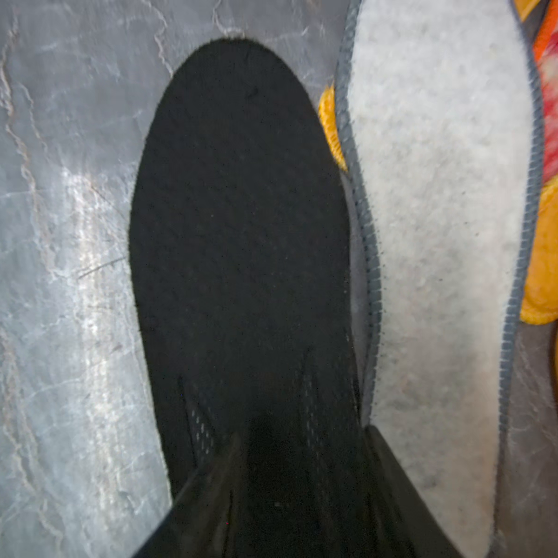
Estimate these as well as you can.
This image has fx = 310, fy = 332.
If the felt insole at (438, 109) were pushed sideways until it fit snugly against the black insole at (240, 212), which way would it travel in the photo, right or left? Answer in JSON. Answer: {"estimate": "left"}
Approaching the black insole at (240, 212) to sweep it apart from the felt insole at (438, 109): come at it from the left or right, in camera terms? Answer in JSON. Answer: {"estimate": "right"}
